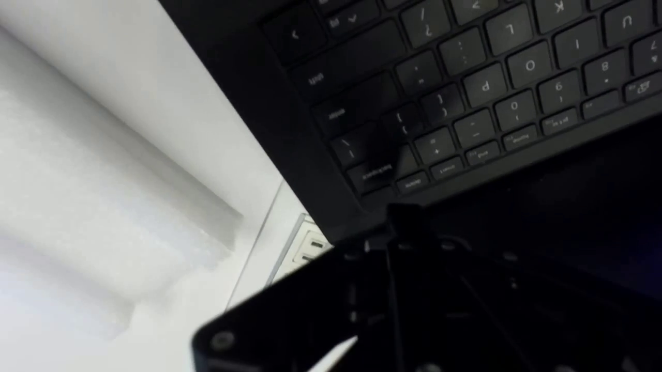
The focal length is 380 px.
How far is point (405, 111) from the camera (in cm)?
16.8
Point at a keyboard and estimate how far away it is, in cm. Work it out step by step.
Pixel: (440, 83)
Edge pixels: (306, 103), (630, 103)
Apparent size = 630 − 306 = 324 px
Physical size ≈ 14.6 cm
Distance = focal length × physical size ÷ apparent size = 380 × 14.6 ÷ 324 = 17.1 cm
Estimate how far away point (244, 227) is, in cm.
21.4
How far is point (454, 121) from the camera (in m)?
0.174
